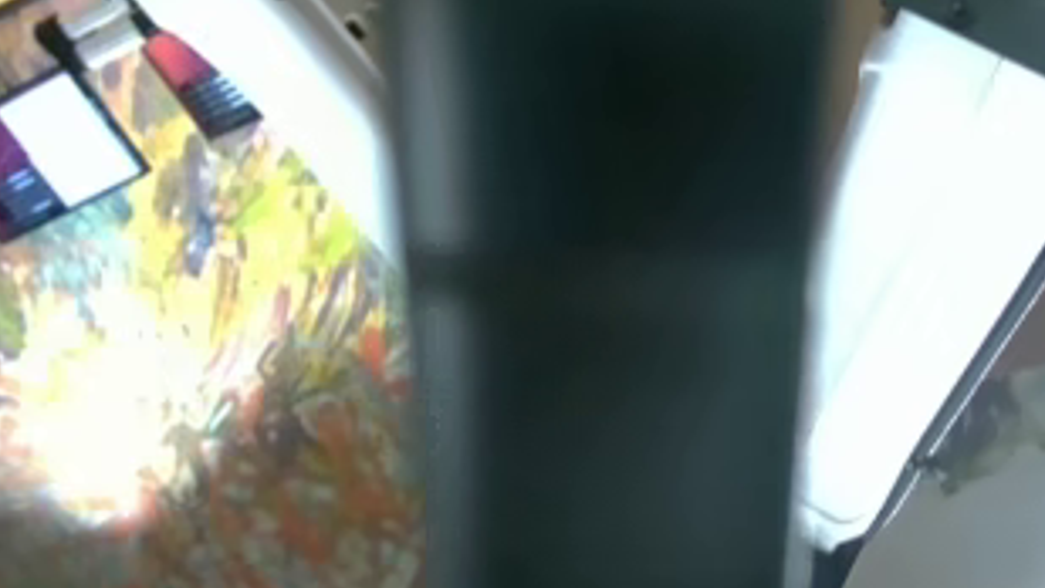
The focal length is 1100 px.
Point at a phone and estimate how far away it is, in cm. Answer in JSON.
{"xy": [38, 153], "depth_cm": 225.7}
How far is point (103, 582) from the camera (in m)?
3.365
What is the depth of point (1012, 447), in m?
2.534
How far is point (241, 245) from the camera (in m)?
2.859
